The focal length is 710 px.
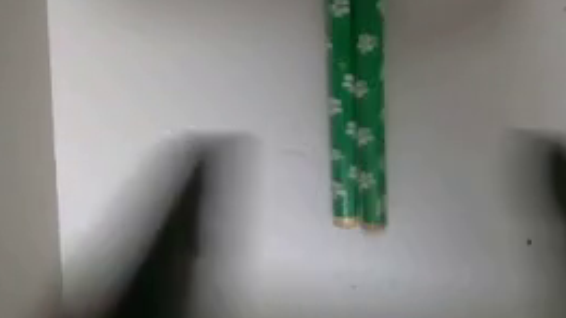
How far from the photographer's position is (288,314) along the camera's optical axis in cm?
20.0

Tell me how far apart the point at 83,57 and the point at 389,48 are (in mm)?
79

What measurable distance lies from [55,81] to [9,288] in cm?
5.5

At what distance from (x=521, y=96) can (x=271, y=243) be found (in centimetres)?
7.6

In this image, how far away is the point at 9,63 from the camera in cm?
17.1

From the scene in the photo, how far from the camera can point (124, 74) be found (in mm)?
185

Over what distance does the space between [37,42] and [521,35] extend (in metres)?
0.119

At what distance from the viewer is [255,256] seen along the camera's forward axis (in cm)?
19.5

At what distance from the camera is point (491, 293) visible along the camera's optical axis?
188 mm

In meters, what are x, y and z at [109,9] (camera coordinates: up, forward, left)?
(0.037, 0.180, 0.043)

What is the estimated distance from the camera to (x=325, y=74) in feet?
0.577

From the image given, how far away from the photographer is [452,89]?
17.2 cm

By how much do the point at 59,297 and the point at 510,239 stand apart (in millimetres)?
130

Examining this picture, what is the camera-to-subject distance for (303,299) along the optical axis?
197 millimetres

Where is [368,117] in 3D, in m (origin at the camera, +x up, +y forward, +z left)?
(0.010, 0.174, -0.021)

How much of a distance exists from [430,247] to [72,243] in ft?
0.331

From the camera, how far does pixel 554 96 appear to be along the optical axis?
168 mm

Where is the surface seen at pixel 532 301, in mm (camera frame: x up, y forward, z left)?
(-39, 186, -68)
